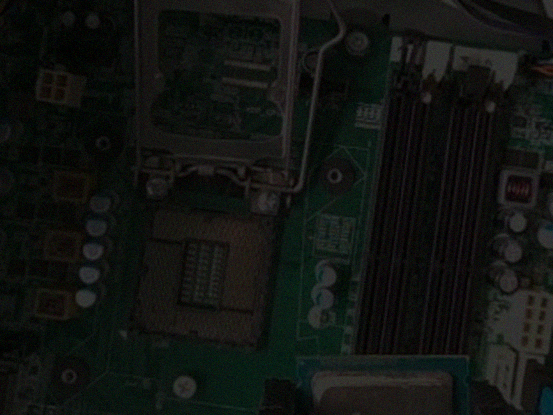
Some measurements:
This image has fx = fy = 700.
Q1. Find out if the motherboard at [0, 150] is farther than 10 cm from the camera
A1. Yes

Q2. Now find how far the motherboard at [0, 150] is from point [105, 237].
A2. Around 4.4 cm

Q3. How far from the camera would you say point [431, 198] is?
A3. Around 21.9 cm

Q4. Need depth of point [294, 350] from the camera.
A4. Around 22.8 cm

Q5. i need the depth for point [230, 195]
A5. Around 22.5 cm

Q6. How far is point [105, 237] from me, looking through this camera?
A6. Around 22.5 cm

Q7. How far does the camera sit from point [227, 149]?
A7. Around 21.9 cm

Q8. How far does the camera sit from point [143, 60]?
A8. Around 20.6 cm

